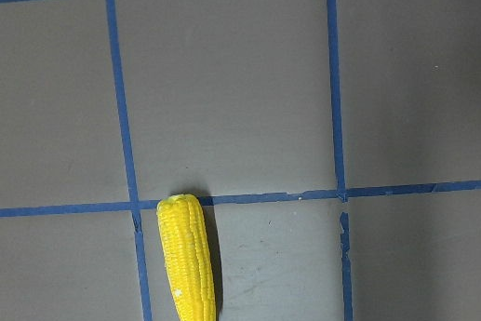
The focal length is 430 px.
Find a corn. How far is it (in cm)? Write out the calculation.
Pixel: (180, 219)
Endpoints: (168, 277), (212, 270)
Apparent size = sqrt((212 - 168)^2 + (277 - 270)^2) = 45 px
Physical size ≈ 4.7 cm
Distance = focal length * physical size / apparent size = 430 * 4.7 / 45 = 44.9 cm
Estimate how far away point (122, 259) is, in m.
0.520
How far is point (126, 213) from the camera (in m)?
0.512
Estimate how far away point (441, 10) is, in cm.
46.2
